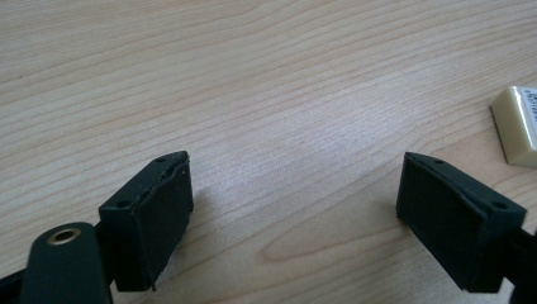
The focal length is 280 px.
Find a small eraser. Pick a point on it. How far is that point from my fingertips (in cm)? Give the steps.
Where the fingertips would meet: pixel (292, 170), depth ≈ 11.4 cm
Small eraser: pixel (513, 105), depth ≈ 11.2 cm
Forward = object depth - fingertip depth = 11.2 - 11.4 = -0.2 cm
Right of the fingertips ≈ 9.1 cm
Down from the fingertips ≈ -2.7 cm
Straight-line distance = √(forward² + right² + down²) = √((-0.2)² + 9.1² + (-2.7)²) = 9.5 cm
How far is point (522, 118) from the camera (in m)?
0.108
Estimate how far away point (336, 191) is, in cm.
10.6
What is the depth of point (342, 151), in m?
0.115
